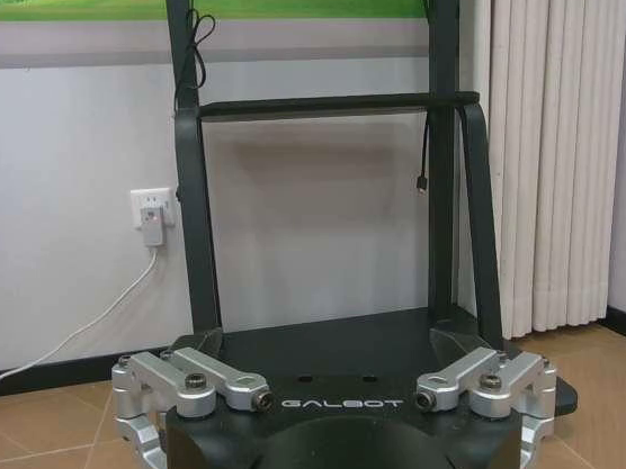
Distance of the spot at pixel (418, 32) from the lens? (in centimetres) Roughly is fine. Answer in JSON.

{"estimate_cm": 102}

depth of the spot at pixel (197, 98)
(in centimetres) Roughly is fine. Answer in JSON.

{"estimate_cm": 82}

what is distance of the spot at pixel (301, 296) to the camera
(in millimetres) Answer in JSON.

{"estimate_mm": 1087}

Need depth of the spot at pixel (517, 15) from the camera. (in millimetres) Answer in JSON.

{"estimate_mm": 912}

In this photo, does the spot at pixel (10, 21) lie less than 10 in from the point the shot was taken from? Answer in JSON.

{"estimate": false}

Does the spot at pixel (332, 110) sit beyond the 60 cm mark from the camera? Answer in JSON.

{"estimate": true}

